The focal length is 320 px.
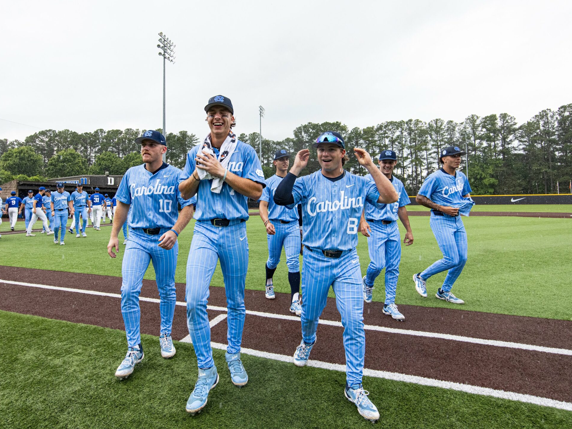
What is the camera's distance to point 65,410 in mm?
2424

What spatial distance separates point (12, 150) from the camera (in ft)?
222

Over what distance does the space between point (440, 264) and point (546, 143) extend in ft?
259

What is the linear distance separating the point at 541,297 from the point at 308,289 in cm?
490

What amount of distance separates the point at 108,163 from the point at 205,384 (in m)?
84.1

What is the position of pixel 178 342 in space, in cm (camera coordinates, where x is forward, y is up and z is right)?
(370, -149, -127)

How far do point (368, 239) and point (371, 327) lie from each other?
4.08 feet

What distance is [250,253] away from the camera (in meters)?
9.92

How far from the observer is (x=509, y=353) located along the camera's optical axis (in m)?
3.65

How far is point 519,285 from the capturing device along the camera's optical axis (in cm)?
646

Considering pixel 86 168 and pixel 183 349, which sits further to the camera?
pixel 86 168

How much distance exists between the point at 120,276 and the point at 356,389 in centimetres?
575

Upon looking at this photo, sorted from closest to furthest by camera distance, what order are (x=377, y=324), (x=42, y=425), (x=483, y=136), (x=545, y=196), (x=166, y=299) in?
(x=42, y=425) < (x=166, y=299) < (x=377, y=324) < (x=545, y=196) < (x=483, y=136)

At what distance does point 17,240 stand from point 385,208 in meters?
14.6

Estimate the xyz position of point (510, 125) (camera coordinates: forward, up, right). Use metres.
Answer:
(68.74, 17.73, 44.36)

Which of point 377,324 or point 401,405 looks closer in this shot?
point 401,405

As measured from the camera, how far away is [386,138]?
77792 mm

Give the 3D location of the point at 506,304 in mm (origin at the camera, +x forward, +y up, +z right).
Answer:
(5355, -1394, 3390)

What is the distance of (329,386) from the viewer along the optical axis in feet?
9.54

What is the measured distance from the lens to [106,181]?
51473 mm

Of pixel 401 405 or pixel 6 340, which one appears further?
pixel 6 340

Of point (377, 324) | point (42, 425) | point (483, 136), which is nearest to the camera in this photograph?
point (42, 425)

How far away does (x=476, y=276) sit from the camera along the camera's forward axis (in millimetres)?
7156
